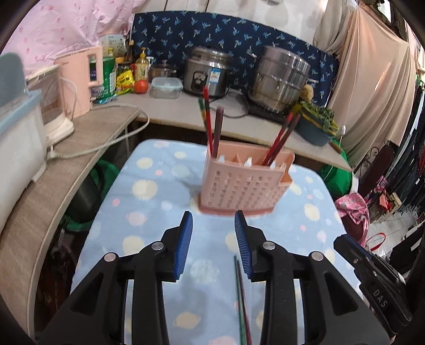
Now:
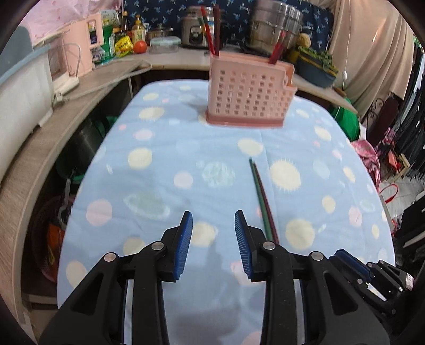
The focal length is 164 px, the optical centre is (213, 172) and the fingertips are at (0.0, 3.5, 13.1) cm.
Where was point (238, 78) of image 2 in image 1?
[234, 179]
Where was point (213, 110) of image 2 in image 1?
[205, 203]
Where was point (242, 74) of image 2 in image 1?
[238, 176]
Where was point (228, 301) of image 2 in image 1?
out of view
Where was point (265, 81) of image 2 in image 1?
[260, 181]
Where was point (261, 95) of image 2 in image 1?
[255, 193]
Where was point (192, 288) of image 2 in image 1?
out of view
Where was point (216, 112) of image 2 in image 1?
[208, 205]
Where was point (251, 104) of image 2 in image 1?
[244, 199]
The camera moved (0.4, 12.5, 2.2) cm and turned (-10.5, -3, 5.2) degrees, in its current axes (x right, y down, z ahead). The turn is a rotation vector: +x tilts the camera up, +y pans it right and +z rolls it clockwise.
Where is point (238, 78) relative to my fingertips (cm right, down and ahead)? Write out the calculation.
Same point in image 1: (234, 179)
Lens distortion: too large to triangulate
Depth: about 25.4 cm
Right of the camera: about 4.6 cm
Down from the camera: about -16.7 cm
From the fingertips = (right, down, depth) - fingertips = (4.6, -16.7, 25.4) - (0.0, 3.5, 13.1) = (4.6, -20.2, 12.3) cm
Between the fingers? no
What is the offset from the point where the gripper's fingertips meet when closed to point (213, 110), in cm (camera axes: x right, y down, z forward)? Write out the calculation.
Same point in image 1: (205, 203)
Lens distortion: small
Without the rotation = (205, 203) rotated by (10.5, 3, -5.2) degrees = (215, 173)
Disparity in y = 173 - 110 = 63 px
Pixels from centre = 173 - 172 = 1 px
Depth = (focal length * move down - pixels from centre * move ahead) / disparity = (164 * 12.5 - 1 * 2.2) / 63 = (2050 - 2.2) / 63 = 2047.8 / 63 = 32.5 cm
Right of the camera: about 0.1 cm
Down from the camera: about -12.8 cm
From the fingertips = (right, down, depth) - fingertips = (0.1, -12.8, 32.5) - (0.0, 3.5, 13.1) = (0.1, -16.3, 19.4) cm
Between the fingers? no
